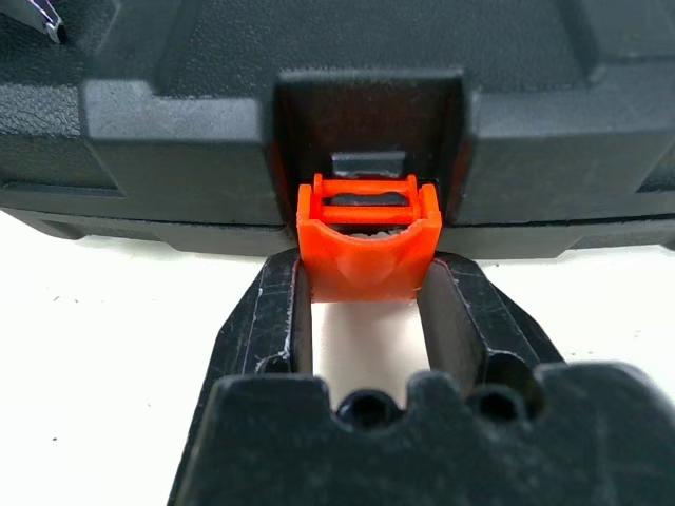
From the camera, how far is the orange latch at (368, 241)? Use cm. roughly 8.7 cm
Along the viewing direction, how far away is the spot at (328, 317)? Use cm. roughly 12.0 cm
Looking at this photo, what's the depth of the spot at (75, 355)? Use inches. roughly 4.6 in
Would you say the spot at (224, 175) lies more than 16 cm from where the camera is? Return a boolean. false
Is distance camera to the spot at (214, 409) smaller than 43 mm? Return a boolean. false
